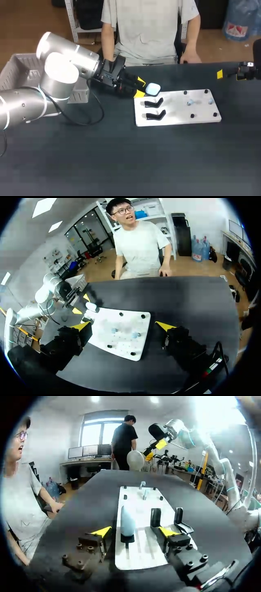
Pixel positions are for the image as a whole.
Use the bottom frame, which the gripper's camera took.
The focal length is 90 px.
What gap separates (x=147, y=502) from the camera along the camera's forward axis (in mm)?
260

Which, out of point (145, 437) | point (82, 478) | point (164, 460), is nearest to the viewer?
point (164, 460)

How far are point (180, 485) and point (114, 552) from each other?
1.711 ft

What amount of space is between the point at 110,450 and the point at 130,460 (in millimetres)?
1245

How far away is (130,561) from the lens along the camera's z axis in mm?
102

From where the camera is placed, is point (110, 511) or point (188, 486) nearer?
point (110, 511)

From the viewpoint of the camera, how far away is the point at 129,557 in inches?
4.24

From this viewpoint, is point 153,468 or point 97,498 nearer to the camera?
point 97,498

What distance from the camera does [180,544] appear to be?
61 millimetres

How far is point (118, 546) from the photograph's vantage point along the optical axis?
0.12 meters

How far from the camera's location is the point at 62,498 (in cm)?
140.0

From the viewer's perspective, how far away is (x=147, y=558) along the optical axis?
10.6cm

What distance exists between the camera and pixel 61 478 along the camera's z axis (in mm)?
1872

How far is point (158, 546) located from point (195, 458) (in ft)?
11.93

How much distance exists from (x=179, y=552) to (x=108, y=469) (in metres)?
2.24

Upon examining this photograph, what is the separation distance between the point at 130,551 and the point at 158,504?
169mm

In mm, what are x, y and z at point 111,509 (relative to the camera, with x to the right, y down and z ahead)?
(-61, 36, 225)

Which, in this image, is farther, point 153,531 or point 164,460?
point 164,460

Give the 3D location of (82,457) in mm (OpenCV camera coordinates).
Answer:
(-1518, -1148, 2023)

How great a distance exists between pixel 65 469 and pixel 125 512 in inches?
117.31

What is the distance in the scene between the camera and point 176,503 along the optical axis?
0.916 feet

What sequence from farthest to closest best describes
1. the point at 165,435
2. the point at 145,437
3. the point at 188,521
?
the point at 145,437 → the point at 165,435 → the point at 188,521

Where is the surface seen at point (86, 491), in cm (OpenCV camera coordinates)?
(-18.7, -1.8, 30.1)
